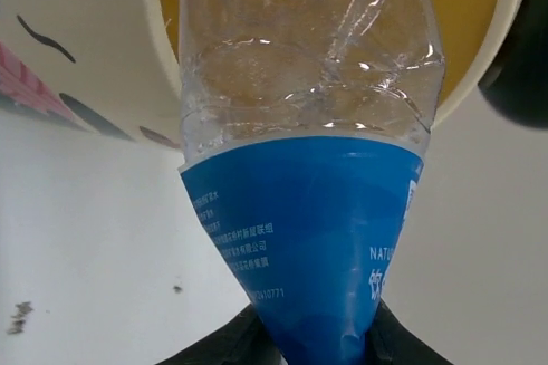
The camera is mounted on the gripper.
Depth-wise, along the approach, the bottle at (313, 74) lies in front of the fingers by 0.02 m.
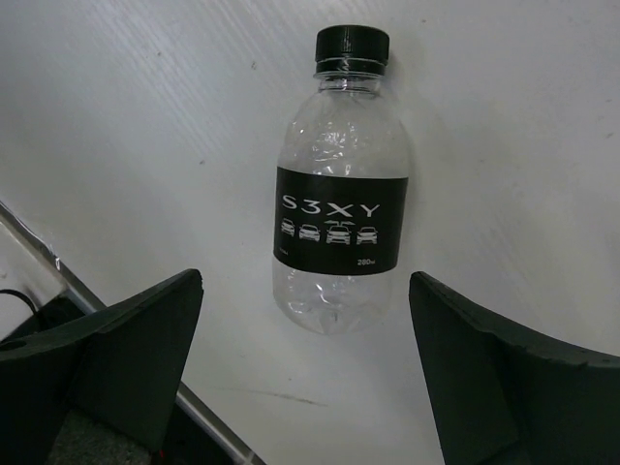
Depth-wise, along the approach, the bottle at (343, 162) lies in front of the fingers by 0.04 m.
